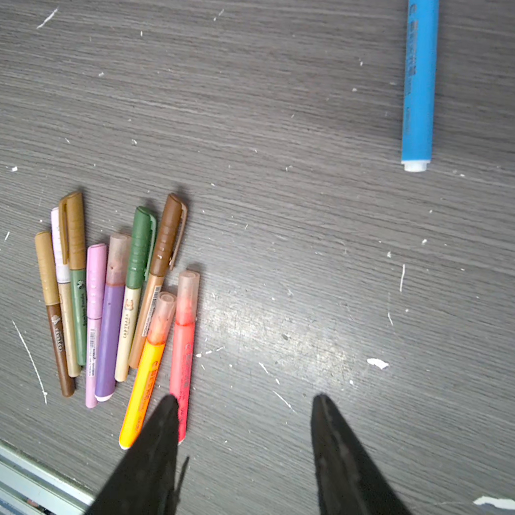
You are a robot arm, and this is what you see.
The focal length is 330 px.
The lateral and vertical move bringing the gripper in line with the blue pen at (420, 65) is nine centimetres right and eight centimetres up.
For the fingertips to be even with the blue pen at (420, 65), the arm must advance fourteen centimetres.
